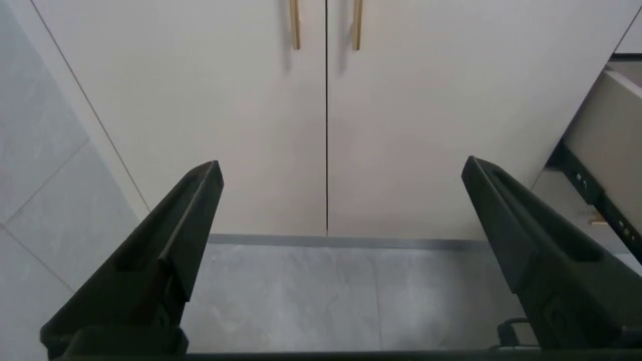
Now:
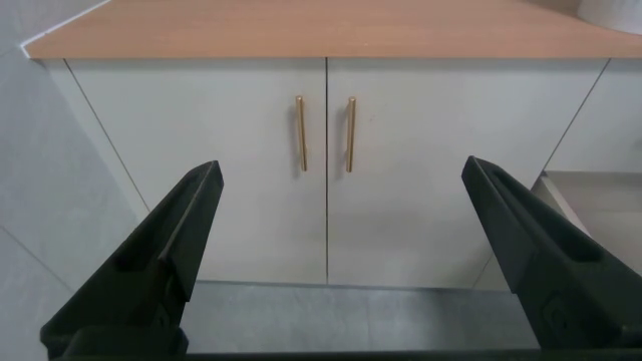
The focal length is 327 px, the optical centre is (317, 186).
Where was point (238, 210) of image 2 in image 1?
[216, 124]
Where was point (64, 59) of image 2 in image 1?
out of view
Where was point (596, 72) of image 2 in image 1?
out of view
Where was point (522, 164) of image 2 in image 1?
[584, 45]
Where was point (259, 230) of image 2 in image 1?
[243, 156]
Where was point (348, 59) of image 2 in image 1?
out of view
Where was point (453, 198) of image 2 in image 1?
[489, 102]
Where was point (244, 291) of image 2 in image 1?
[230, 249]
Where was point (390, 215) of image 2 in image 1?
[407, 130]
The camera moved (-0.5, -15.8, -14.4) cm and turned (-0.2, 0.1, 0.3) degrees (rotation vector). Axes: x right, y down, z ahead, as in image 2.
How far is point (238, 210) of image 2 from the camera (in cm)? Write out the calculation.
In image 1: (216, 124)
Lens distortion: small
Without the rotation = (216, 124) rotated by (0.2, -0.1, -0.3) degrees = (215, 123)
Parallax in y = 123 - 210 = -87 px
Pixels from centre = 123 - 186 = -63 px
Depth = (focal length × move down - pixels from centre × move ahead) / parallax = (327 × (-15.8) - (-63) × (-14.4)) / (-87) = (-5166.6 - 907.2) / (-87) = -6073.8 / (-87) = 69.8 cm
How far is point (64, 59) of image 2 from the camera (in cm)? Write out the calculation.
In image 1: out of view, so can't triangulate
Depth ≈ 48.9 cm
